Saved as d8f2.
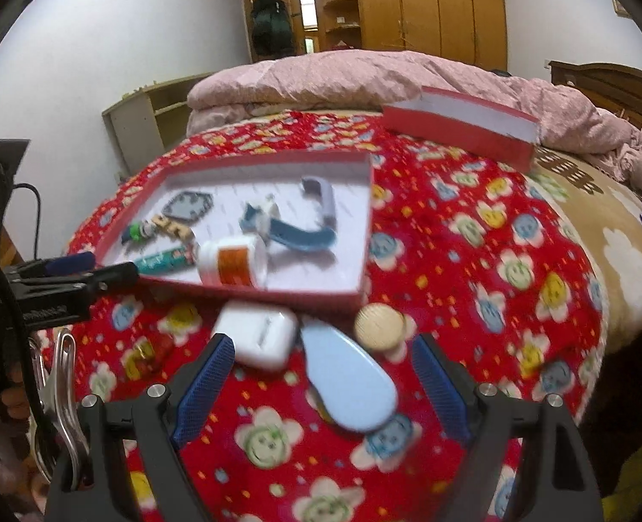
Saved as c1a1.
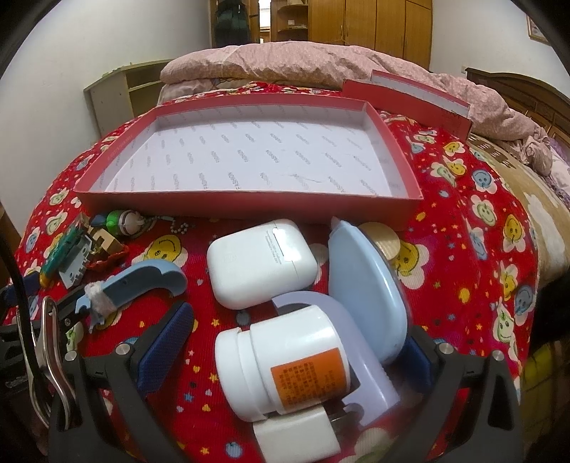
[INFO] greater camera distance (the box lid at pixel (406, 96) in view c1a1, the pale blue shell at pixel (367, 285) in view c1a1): box lid
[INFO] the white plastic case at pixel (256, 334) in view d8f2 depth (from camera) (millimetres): 156
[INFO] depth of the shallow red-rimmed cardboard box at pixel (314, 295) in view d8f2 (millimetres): 157
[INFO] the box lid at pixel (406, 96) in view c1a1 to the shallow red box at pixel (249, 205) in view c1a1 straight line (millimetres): 388
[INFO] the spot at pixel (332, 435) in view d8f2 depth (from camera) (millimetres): 128
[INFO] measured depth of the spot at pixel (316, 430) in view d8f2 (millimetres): 132
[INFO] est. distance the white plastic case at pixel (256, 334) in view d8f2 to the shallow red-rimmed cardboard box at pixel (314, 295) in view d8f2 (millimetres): 44
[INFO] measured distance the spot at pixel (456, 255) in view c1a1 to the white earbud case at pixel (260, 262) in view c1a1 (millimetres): 124
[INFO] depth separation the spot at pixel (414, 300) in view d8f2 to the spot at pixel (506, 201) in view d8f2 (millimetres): 41
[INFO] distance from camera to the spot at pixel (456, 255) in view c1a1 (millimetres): 112
